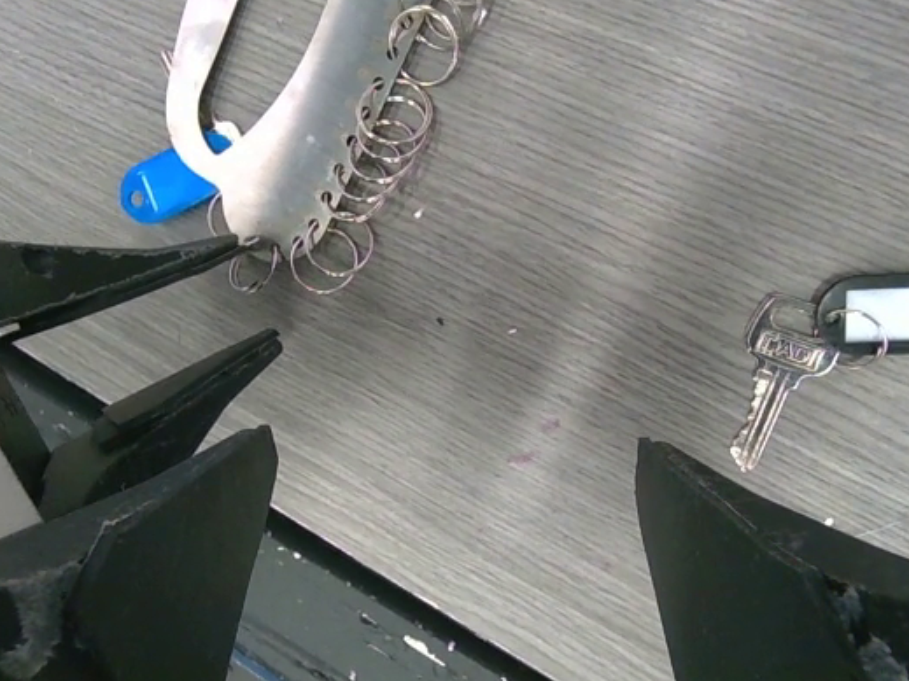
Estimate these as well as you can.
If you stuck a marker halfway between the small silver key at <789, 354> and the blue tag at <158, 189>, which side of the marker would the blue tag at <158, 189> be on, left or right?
Left
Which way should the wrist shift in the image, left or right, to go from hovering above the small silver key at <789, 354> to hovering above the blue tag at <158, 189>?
Left
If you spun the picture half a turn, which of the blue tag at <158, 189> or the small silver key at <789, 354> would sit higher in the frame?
The small silver key
